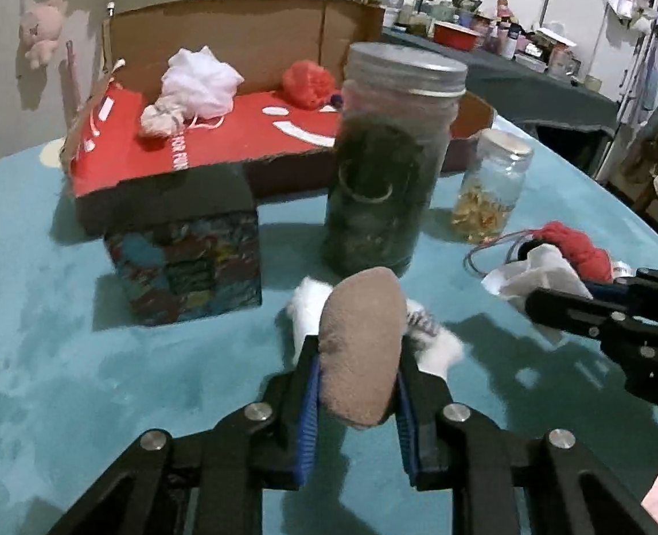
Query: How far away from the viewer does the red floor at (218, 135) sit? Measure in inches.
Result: 13 in
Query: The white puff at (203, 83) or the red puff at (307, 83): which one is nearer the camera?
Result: the white puff
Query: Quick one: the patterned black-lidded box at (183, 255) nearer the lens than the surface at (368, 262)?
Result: yes
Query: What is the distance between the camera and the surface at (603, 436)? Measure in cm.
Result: 13 cm
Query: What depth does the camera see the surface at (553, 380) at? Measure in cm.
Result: 16 cm
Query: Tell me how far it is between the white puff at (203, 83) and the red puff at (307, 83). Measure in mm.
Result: 123 mm
